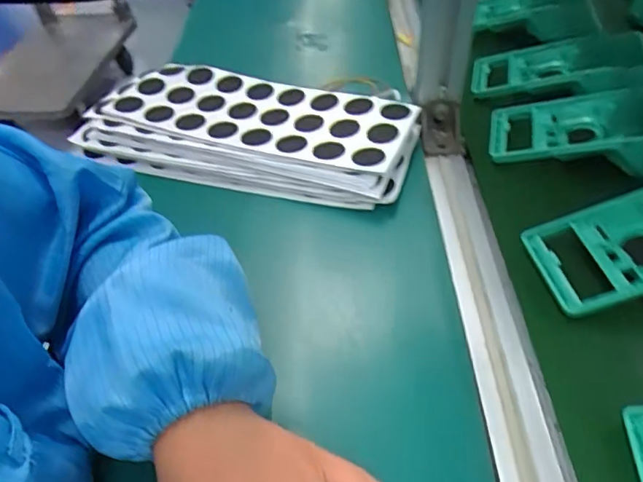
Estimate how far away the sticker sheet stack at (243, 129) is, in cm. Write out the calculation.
Opposite edges: (87, 109), (409, 166)
Actual span ~ 32.2 cm
Span in pixels = sqrt((409 - 87)**2 + (166 - 109)**2) = 327 px
Focal length ~ 480 px
Depth = focal length * actual span / span in pixels = 480 * 32.2 / 327 = 47.3 cm
